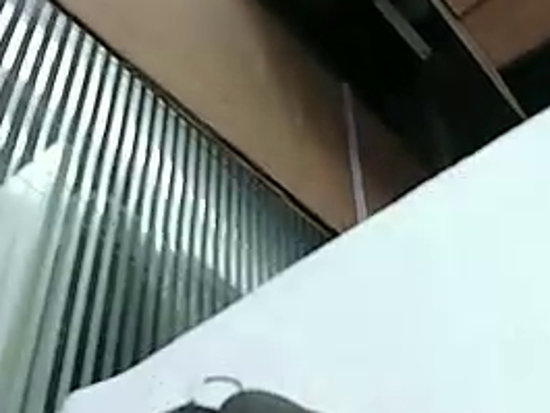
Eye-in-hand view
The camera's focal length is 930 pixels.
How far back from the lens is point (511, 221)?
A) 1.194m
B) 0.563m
B
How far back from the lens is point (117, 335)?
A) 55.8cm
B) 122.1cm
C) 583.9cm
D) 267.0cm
B
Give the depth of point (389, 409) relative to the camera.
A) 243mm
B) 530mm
B
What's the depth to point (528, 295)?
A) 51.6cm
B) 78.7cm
A
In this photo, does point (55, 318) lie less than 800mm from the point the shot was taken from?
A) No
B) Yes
A
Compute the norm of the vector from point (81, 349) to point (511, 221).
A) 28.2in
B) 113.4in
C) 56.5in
A
